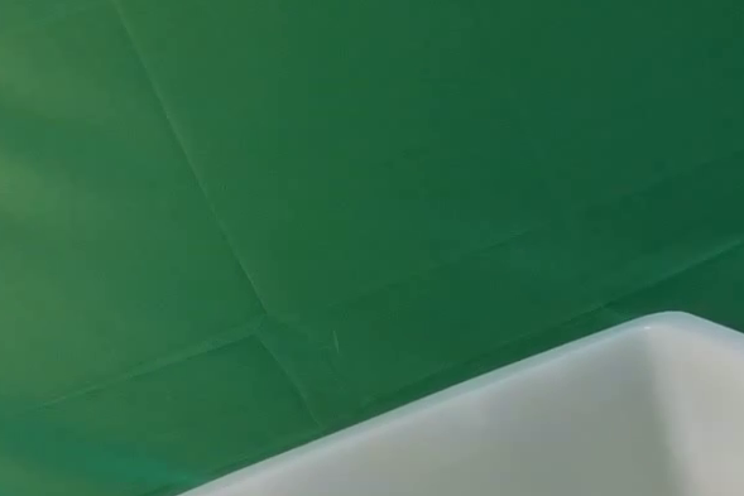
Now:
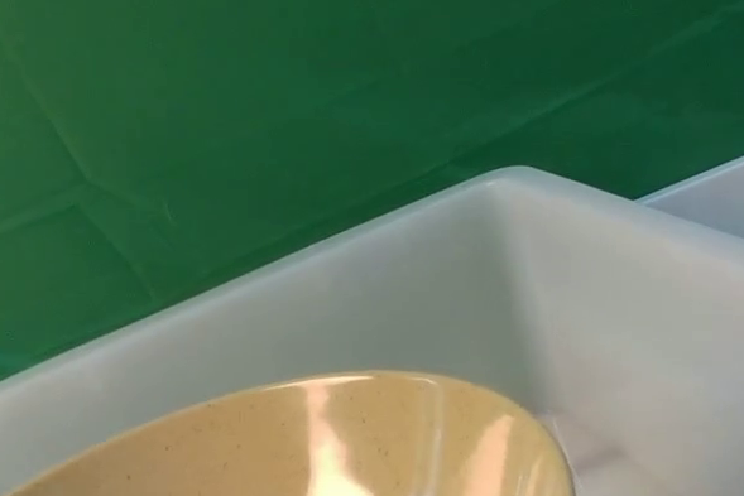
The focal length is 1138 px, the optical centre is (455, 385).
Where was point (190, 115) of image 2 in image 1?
[365, 255]
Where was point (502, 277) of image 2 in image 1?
[655, 419]
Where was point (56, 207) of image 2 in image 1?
[237, 336]
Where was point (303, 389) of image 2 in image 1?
out of view
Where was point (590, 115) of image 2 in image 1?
out of view
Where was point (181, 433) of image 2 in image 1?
out of view
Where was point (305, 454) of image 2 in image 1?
out of view
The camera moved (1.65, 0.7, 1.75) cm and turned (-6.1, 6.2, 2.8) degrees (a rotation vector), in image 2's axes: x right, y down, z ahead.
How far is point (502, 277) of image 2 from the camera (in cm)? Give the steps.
In image 1: (655, 419)
Lens distortion: small
With the camera's turn undone = (655, 419) rotated by (6.1, -6.2, -2.8) degrees = (529, 291)
Shift in x = 529 - 502 = 27 px
Pixels from centre = 529 - 455 = 74 px
Depth = (focal length * move right - pixels from centre * move ahead) / shift = (1138 * 1.65 - 74 * 1.75) / 27 = (1877.7 - 129.5) / 27 = 1748.2 / 27 = 64.7 cm
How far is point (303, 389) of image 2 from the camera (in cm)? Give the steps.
In image 1: out of view, so can't triangulate
Depth: about 39.7 cm
